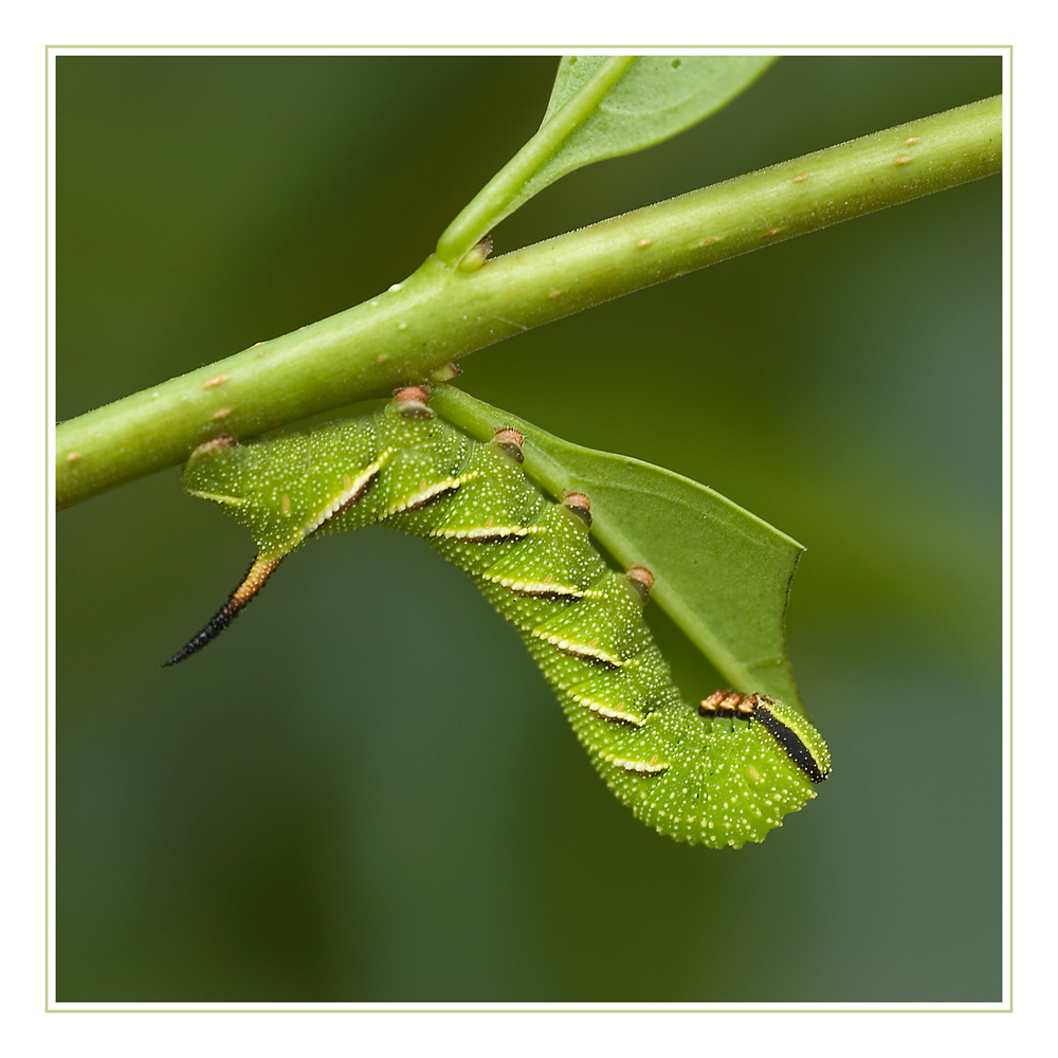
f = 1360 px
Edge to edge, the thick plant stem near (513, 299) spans 0.4 cm.
